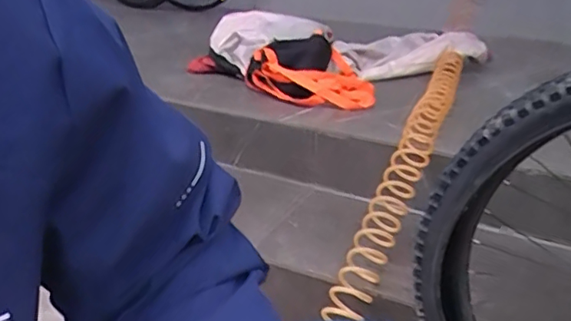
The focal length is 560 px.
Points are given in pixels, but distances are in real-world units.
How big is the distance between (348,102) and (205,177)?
3.250 feet

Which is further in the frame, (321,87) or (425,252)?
(321,87)

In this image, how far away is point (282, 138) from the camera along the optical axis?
1.27 m

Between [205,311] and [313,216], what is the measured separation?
86.8cm

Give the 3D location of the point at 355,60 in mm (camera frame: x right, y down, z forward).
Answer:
(202, -288, 1611)

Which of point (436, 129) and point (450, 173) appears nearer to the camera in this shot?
point (450, 173)

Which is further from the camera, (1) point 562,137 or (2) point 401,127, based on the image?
(2) point 401,127

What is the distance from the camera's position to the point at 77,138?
0.24 meters

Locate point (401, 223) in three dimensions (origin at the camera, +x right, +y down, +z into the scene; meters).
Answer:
(0.212, 0.116, 1.024)

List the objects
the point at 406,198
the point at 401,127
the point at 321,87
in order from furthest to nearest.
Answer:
the point at 321,87
the point at 401,127
the point at 406,198

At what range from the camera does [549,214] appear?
0.87 m

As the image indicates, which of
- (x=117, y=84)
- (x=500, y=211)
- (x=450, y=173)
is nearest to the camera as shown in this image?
(x=117, y=84)

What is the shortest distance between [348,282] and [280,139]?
0.41 m

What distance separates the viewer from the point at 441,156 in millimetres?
1105

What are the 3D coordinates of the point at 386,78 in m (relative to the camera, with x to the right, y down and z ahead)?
(0.277, -0.224, 1.540)

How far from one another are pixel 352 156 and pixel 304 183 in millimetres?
129

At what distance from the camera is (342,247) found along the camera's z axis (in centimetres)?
108.3

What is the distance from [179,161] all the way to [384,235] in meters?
0.72

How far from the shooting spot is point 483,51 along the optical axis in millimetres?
1509

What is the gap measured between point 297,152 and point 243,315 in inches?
34.93

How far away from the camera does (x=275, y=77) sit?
4.765 feet

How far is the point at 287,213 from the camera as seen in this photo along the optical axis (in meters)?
1.25

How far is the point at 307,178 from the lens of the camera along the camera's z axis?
1240 millimetres
